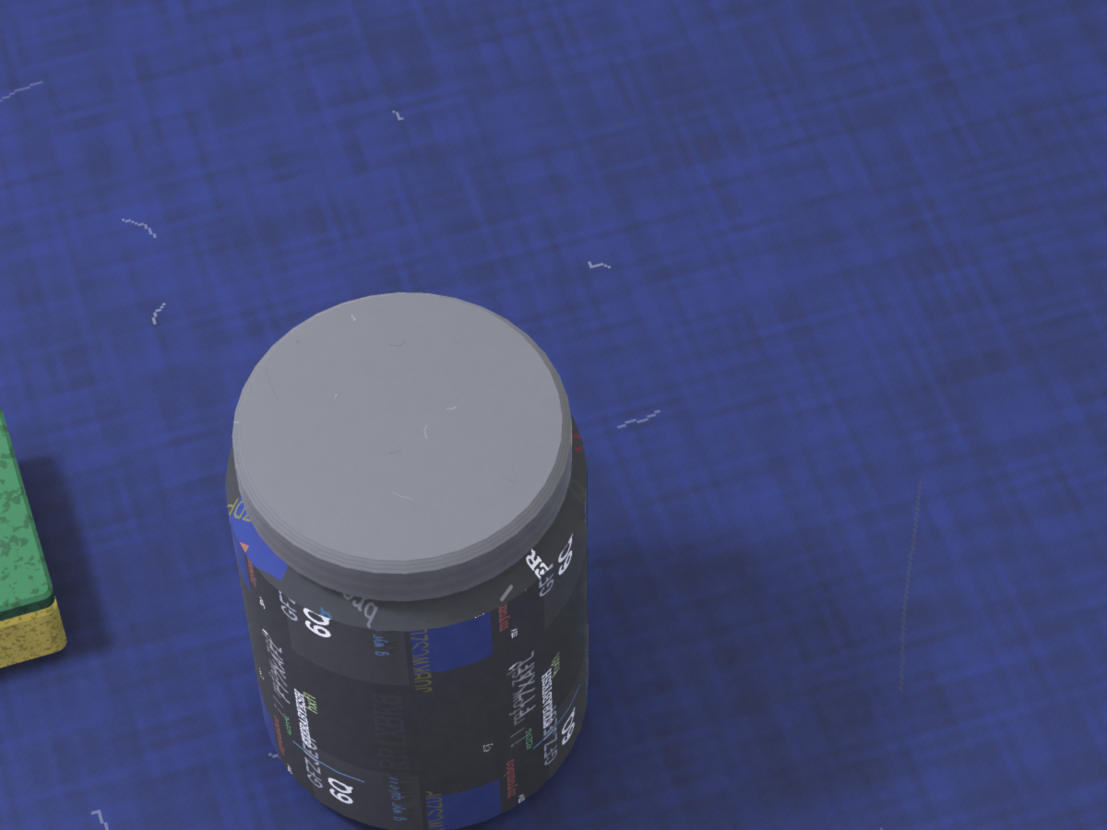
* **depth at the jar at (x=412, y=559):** 27 inches.
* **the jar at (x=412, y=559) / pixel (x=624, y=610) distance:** 5 inches.
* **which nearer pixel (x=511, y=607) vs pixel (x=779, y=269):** Pixel (x=511, y=607).
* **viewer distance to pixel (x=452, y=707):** 28 inches.
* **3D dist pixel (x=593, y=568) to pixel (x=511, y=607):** 5 inches.
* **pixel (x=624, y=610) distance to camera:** 32 inches.
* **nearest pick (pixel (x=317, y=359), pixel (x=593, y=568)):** Pixel (x=317, y=359).
